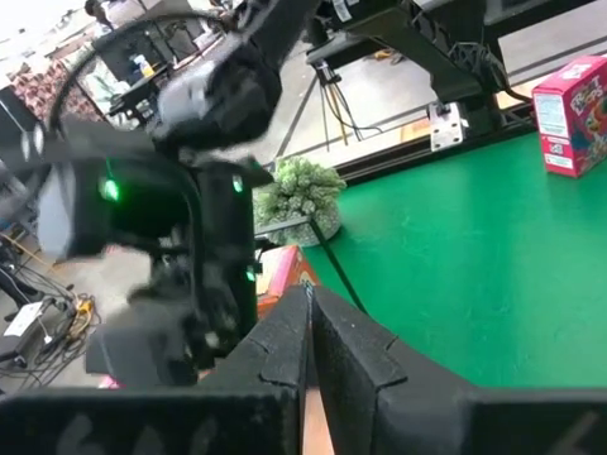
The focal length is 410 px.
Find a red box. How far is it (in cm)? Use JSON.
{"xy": [576, 95], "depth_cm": 44.6}
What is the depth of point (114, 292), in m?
2.996
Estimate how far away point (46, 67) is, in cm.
508.4
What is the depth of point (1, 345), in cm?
292.6
